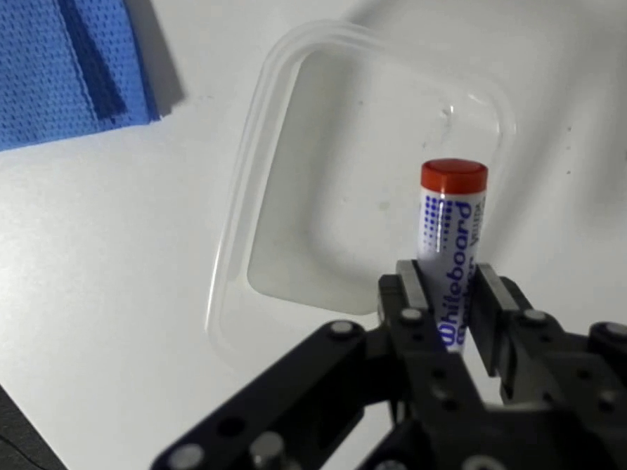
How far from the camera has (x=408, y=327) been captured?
12.0 cm

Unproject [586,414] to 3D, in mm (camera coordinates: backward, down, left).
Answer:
(-83, 30, -46)

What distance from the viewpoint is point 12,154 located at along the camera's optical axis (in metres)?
0.269

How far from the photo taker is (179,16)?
0.792ft

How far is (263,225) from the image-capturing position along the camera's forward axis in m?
0.287

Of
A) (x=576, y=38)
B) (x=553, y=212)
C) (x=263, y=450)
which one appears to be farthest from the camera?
(x=553, y=212)

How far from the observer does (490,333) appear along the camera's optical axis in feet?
0.456

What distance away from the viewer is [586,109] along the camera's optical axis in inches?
10.19

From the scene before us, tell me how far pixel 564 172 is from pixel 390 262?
0.357 feet

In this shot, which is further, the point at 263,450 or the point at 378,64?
the point at 378,64

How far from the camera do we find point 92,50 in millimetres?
245

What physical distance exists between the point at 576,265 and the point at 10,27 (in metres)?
0.315

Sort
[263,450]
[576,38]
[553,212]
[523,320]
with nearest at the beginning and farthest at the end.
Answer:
1. [263,450]
2. [523,320]
3. [576,38]
4. [553,212]

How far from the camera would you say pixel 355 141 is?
10.51 inches

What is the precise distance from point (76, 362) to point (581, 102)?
0.323 meters

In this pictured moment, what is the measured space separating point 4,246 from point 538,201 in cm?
29.2

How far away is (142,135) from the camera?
266mm

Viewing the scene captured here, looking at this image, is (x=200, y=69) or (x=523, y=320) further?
(x=200, y=69)

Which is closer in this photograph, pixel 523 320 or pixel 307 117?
pixel 523 320

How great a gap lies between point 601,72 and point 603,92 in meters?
0.010

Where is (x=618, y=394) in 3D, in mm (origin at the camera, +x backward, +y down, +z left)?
(-87, 29, -54)

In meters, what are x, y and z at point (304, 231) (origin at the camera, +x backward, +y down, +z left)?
(-0.289, -0.002, 0.004)

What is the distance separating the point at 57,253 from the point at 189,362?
98mm
